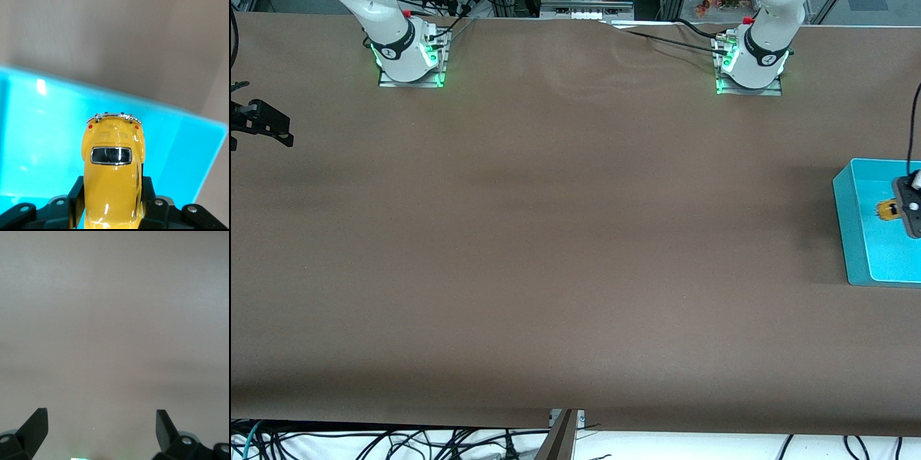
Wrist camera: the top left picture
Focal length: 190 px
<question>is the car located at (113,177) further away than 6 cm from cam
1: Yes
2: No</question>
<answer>1</answer>
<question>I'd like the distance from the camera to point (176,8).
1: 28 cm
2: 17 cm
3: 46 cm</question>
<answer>1</answer>
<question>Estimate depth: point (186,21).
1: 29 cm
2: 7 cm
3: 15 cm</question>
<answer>1</answer>
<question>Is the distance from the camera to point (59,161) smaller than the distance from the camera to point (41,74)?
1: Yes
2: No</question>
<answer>2</answer>
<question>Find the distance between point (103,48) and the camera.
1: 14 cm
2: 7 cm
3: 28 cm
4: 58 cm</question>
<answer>3</answer>
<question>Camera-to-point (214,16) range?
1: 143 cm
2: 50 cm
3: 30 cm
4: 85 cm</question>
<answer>3</answer>
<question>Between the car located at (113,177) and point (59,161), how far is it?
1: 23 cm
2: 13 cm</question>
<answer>1</answer>
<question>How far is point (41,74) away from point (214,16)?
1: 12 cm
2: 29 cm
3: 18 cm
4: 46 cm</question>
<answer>2</answer>
